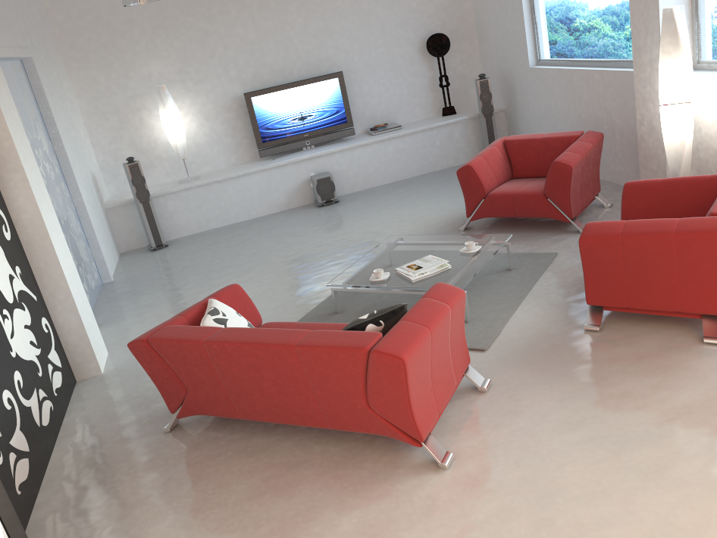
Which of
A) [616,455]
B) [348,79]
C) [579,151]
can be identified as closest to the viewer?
[616,455]

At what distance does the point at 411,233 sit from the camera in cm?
702

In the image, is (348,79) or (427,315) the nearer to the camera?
(427,315)

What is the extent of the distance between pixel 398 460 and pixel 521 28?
643cm

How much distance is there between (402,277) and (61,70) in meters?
5.54

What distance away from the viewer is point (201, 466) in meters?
3.85

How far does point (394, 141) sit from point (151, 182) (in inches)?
132

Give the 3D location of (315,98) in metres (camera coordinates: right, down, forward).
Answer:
(-0.58, -2.30, 9.07)

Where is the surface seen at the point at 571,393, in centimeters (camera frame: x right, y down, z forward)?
(120, 70, 377)

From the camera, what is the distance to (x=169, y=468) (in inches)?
154

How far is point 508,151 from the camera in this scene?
685cm

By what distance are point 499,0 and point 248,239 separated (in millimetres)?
4435

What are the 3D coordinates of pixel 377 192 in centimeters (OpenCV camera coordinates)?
(25, -103, 895)

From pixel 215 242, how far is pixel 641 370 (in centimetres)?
565

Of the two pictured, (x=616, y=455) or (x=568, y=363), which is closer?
(x=616, y=455)

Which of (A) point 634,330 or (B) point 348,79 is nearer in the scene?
(A) point 634,330

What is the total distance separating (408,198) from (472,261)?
3.31 meters

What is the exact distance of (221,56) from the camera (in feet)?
29.1

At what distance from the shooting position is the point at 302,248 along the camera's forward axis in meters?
7.30

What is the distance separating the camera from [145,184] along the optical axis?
27.0ft

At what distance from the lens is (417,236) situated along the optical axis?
5.95 metres

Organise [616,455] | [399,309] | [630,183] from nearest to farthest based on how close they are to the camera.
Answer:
1. [616,455]
2. [399,309]
3. [630,183]

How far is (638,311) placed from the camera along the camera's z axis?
14.0 feet
